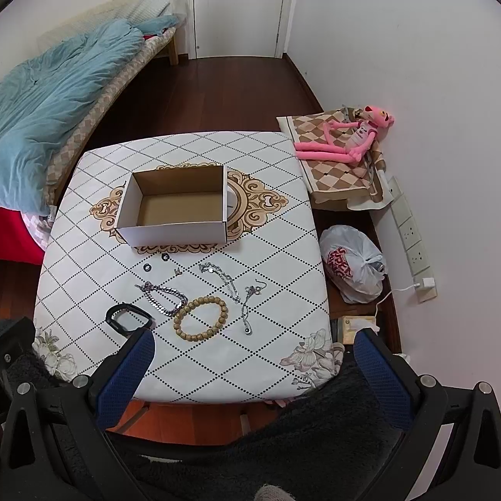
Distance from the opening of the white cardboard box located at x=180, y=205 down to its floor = 6.8 cm
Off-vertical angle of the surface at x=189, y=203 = 88 degrees
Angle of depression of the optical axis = 65 degrees
